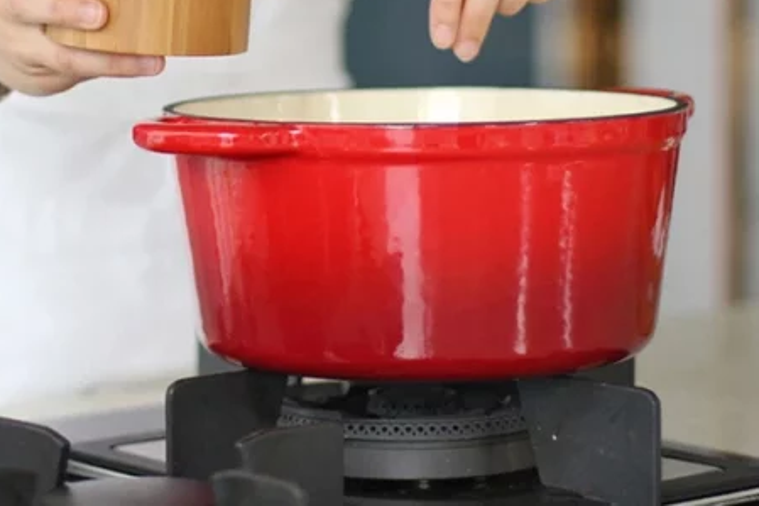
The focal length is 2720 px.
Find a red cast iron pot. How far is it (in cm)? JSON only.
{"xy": [428, 225], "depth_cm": 114.9}
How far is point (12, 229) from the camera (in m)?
1.844
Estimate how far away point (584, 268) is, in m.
1.173
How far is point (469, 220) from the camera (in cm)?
114.9
